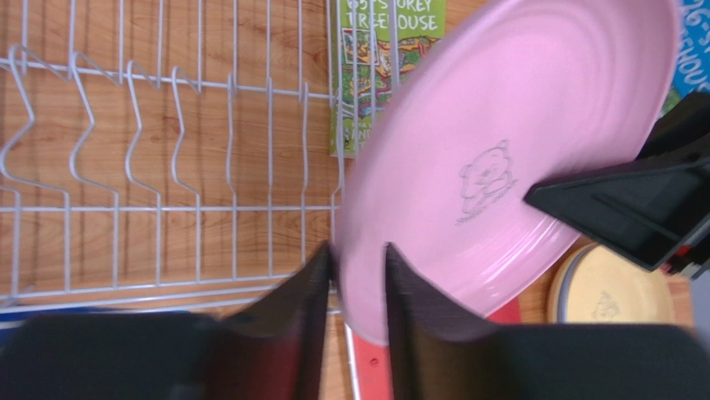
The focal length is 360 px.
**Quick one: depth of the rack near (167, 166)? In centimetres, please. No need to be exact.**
32 centimetres

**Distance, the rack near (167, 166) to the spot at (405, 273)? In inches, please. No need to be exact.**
11 inches

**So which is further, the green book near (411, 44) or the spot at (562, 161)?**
the green book near (411, 44)

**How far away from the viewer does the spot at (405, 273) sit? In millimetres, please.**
105 millimetres

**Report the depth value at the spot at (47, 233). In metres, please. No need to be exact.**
0.28 metres

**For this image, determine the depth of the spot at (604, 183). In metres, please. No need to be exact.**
0.20 metres

